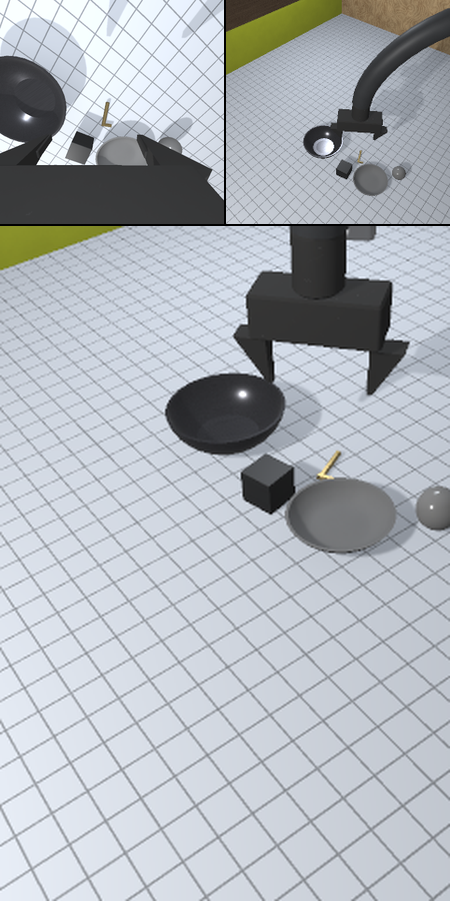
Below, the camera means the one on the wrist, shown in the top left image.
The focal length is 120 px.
<question>The cube @ <80, 148>: how far in front of the fingers, along the direction the hand points? Give it in inches. Digits only.</question>
<answer>2.0</answer>
<question>The hex key @ <105, 115>: how far in front of the fingers, along the direction the hand points? Give it in inches. Digits only.</question>
<answer>3.2</answer>
<question>The ball @ <171, 144>: how far in front of the fingers, along the direction the hand points? Give it in inches. Digits only.</question>
<answer>2.2</answer>
<question>The bowl @ <120, 152>: how far in front of the fingers, along the direction the hand points? Give it in inches. Digits only.</question>
<answer>3.2</answer>
<question>In this wrist-cam shot, is the hex key @ <105, 115> on the left or the right side of the fingers?</question>
<answer>right</answer>
<question>Is the cube @ <80, 148> to the gripper's left or to its right?</question>
<answer>left</answer>
<question>Where is the bowl @ <120, 152> left-right relative to the gripper fingers, and how far? Give it in inches.</question>
<answer>right by 1.7</answer>
